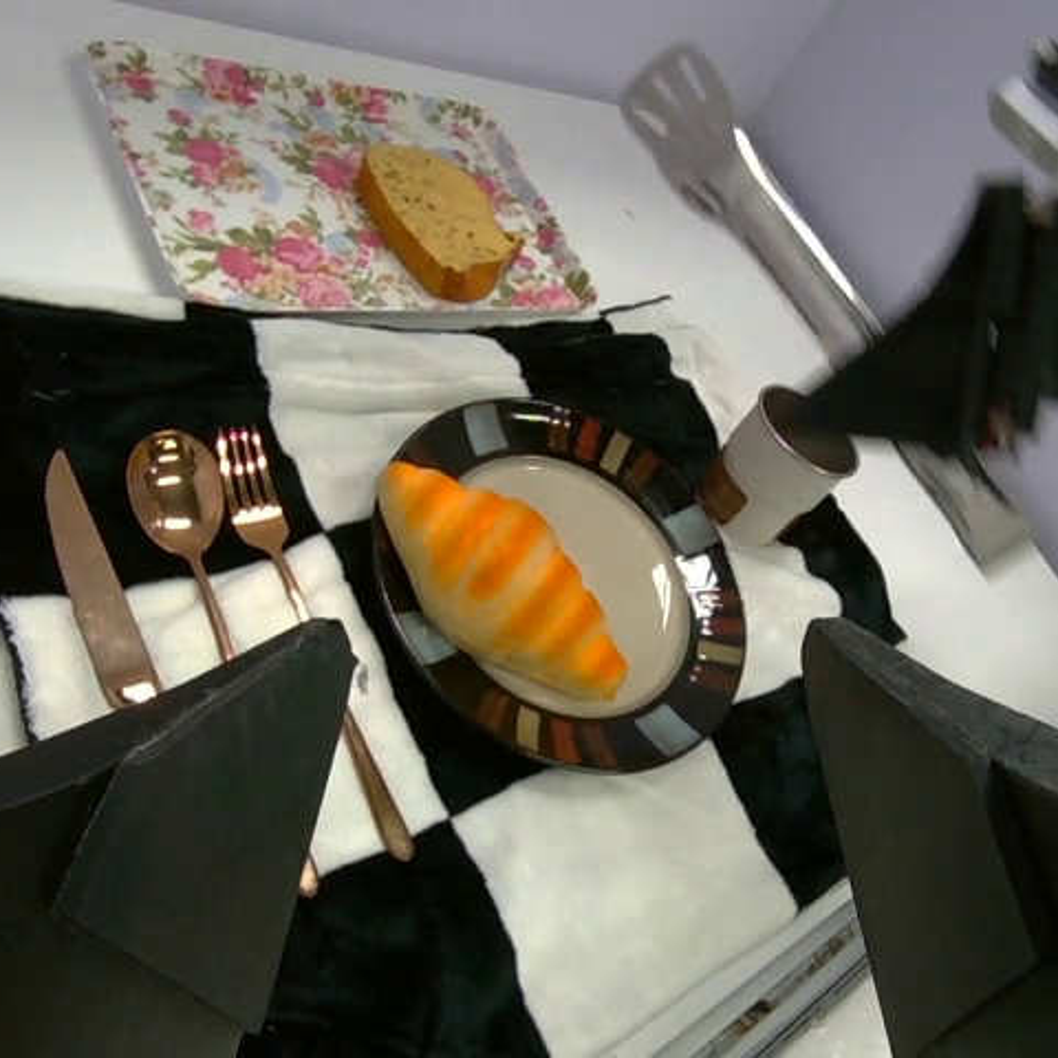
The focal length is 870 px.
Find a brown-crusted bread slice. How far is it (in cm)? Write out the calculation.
Position in the image: (430, 208)
Edge pixels: (377, 146), (493, 287)
Span in the image = √((493 − 377)² + (287 − 146)²) = 183 px
Real span ≈ 12.0 cm
Depth = focal length × real span ÷ span in the image = 870 × 12.0 ÷ 183 = 57.0 cm
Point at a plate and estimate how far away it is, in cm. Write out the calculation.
Position in the image: (239, 153)
Edge pixels: (129, 166), (566, 239)
Span in the image = √((566 − 129)² + (239 − 166)²) = 443 px
Real span ≈ 29.0 cm
Depth = focal length × real span ÷ span in the image = 870 × 29.0 ÷ 443 = 57.0 cm
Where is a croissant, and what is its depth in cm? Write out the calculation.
Position in the image: (494, 578)
Edge pixels: (418, 467), (569, 693)
Span in the image = √((569 − 418)² + (693 − 467)²) = 272 px
Real span ≈ 13.1 cm
Depth = focal length × real span ÷ span in the image = 870 × 13.1 ÷ 272 = 41.9 cm
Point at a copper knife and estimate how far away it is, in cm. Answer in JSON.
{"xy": [106, 622], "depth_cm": 33.5}
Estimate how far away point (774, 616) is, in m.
0.544
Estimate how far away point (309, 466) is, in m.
0.426
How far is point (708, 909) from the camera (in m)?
0.415
